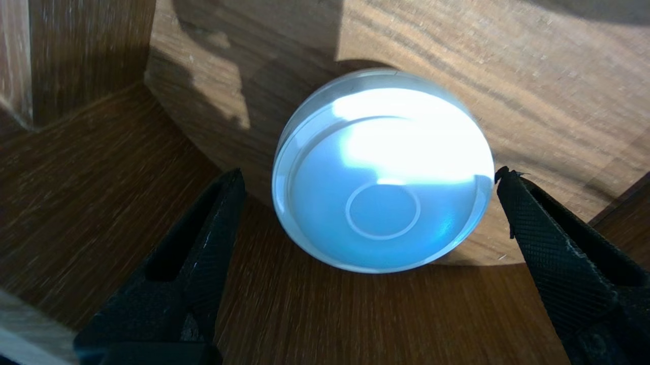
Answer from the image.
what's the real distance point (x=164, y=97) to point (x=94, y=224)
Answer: 75mm
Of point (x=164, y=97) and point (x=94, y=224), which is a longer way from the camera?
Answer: point (x=164, y=97)
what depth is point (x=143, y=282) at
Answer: 70mm
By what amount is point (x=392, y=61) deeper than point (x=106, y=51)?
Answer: 25mm
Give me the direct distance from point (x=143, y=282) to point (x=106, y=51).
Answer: 93mm
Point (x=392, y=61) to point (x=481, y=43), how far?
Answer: 37mm
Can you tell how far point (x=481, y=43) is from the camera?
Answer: 137mm
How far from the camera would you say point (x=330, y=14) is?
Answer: 135mm
